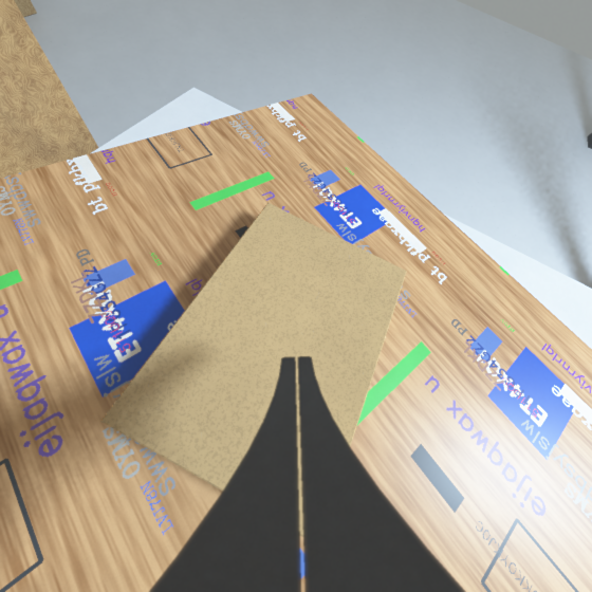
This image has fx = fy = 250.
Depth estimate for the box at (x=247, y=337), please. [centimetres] 15.3 centimetres
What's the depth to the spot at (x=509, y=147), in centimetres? 167.8 centimetres
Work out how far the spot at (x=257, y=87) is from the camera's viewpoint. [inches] 59.6 inches
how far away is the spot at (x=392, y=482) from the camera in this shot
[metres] 0.152 metres
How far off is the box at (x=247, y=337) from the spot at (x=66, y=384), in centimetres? 10.7 centimetres
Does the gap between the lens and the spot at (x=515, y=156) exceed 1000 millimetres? yes
